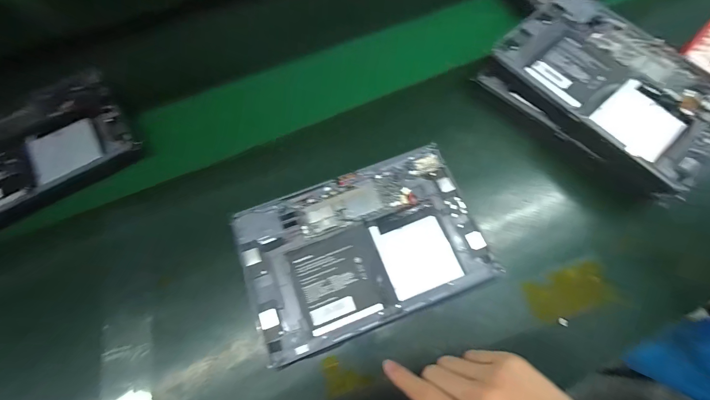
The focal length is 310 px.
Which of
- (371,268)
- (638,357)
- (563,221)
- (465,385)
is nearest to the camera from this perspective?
(465,385)

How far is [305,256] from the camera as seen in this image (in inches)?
13.33

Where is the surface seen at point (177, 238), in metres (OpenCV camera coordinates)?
(-0.217, 0.047, 0.380)

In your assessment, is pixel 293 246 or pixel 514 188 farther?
pixel 514 188

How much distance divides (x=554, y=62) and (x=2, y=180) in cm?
73.0

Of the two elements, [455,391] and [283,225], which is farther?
[283,225]

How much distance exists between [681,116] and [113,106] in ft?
2.332

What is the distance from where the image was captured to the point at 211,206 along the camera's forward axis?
40.0 cm

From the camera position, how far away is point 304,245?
13.51 inches

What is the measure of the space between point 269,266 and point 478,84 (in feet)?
1.131

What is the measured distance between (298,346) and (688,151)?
18.22 inches

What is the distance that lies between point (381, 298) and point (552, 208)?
0.243 meters

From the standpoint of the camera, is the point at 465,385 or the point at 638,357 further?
the point at 638,357

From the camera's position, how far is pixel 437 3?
608 millimetres

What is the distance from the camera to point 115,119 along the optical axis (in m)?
0.434

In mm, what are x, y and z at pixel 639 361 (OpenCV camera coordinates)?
(612, 346, 667)

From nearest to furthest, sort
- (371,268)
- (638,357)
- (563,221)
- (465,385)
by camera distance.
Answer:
1. (465,385)
2. (371,268)
3. (563,221)
4. (638,357)

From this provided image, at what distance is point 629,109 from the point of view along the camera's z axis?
0.354m

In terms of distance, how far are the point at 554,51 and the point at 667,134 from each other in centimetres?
15.4

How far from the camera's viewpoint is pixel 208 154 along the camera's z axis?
0.517 metres

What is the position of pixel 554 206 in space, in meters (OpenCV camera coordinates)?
(0.246, 0.008, 0.382)

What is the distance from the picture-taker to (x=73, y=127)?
442mm

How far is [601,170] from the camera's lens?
355 millimetres
